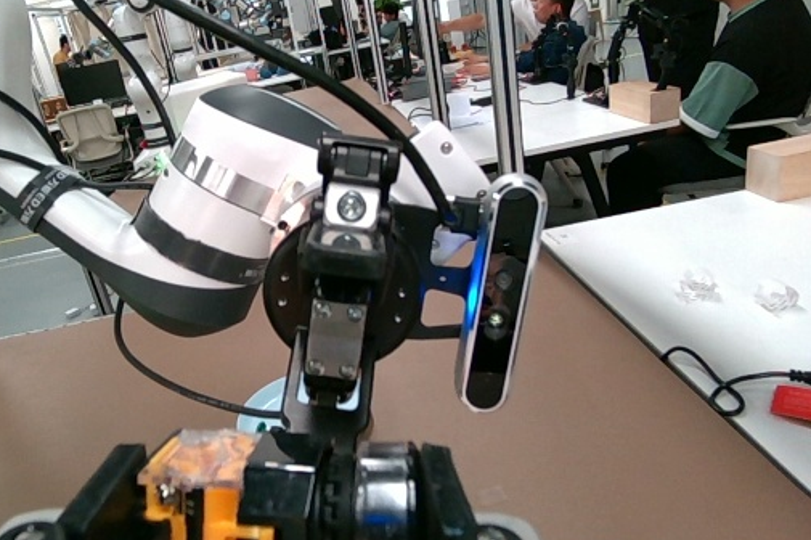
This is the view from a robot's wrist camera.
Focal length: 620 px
true width of the box at (635,100) - 0.13 m
